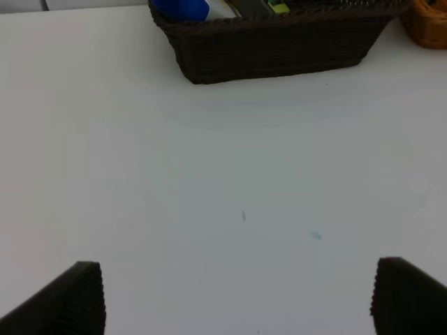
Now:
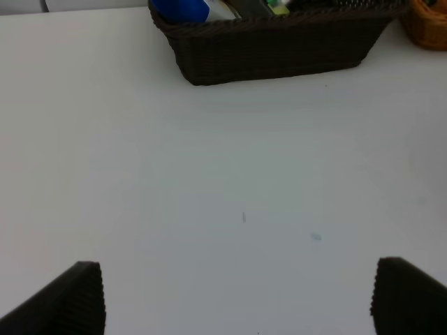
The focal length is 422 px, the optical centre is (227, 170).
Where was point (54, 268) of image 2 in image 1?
[54, 267]
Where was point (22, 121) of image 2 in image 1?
[22, 119]
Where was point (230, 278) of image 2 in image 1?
[230, 277]
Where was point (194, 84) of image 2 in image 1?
[194, 83]
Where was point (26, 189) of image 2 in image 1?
[26, 188]
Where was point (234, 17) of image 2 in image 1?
[234, 15]
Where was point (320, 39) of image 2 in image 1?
[321, 37]
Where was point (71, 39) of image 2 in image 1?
[71, 37]
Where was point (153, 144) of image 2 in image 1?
[153, 143]
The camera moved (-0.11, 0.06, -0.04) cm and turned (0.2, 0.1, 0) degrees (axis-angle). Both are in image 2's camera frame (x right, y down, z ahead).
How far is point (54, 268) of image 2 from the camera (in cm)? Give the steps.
Same point in image 1: (54, 267)
Lens distortion: small
Corrected for the turn = (54, 267) rotated by (-0.2, -0.1, 0) degrees = (53, 269)
Disparity in x = 53 - 54 = -1 px, too small to triangulate
Depth by eye: about 39.1 cm
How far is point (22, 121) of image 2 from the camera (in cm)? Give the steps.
Same point in image 1: (22, 119)
Lens distortion: small
Corrected for the turn = (22, 119) rotated by (-0.2, -0.1, 0) degrees = (21, 120)
Disparity in x = 21 - 22 = -1 px, too small to triangulate
Depth by eye: about 49.5 cm
